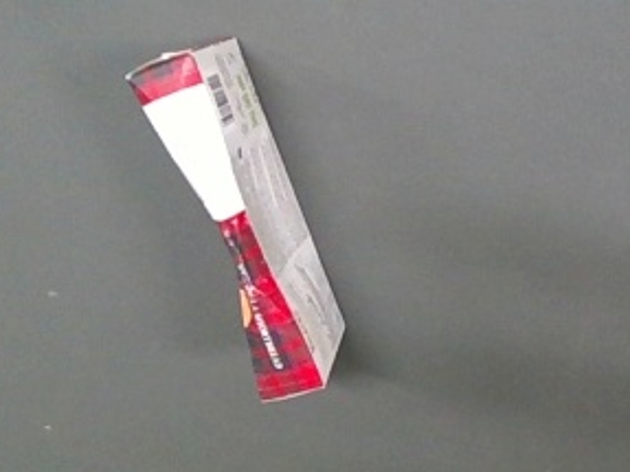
How far from the camera would you say the red cookie box at 235,218 is? In centimetres, please.
49.2
what is distance between the red cookie box at 235,218 and point 602,161
In centimetres, please.
24.1
Based on this photo, what's the distance between point 495,354 and point 312,97? In centimetres, please.
22.0
Quick one: depth of point 312,97? In centimetres, please.
56.8
Find the distance between point 244,80 and the camera. In centimetres, please.
55.2
Estimate how far from the lens point 602,161 is. In centimetres, please.
54.2
